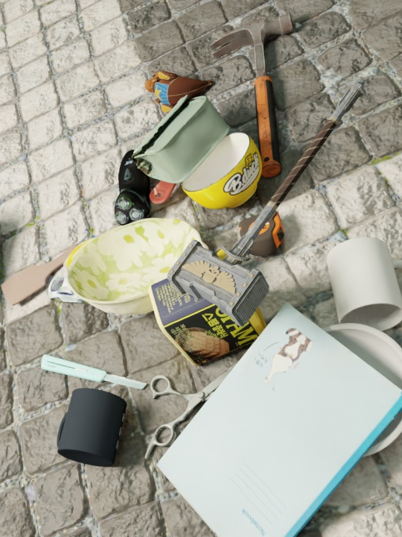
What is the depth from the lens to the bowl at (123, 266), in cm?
93.2
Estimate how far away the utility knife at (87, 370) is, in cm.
92.8
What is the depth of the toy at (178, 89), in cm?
114.6
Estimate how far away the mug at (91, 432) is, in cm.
86.2
